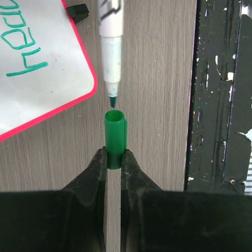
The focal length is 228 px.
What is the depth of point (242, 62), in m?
0.345
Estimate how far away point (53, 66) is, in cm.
27.6
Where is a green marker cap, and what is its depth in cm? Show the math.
Pixel: (115, 138)
Edge pixels: (105, 139), (126, 139)
Size in pixels = 126 - 105 = 21 px
True size ≈ 1.2 cm
Distance = focal length · true size / size in pixels = 228 · 1.2 / 21 = 13.0 cm
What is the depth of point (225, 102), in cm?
35.9
